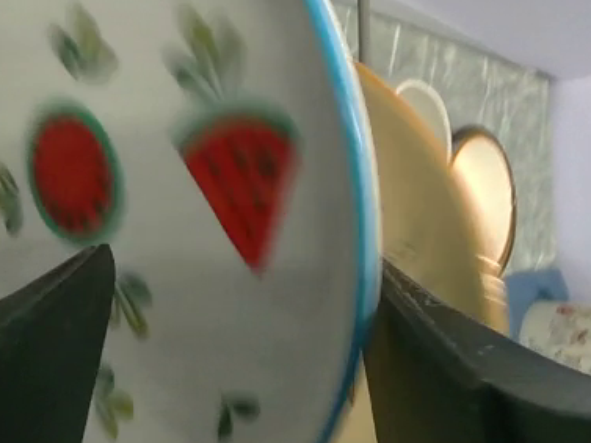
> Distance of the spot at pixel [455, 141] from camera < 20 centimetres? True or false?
False.
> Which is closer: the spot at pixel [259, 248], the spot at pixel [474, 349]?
spot at pixel [474, 349]
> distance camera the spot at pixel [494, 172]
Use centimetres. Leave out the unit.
52.4
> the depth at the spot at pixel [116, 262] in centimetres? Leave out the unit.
16.3
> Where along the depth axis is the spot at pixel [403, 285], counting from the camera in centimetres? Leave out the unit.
12.0
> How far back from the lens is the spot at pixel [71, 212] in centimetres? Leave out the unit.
17.3
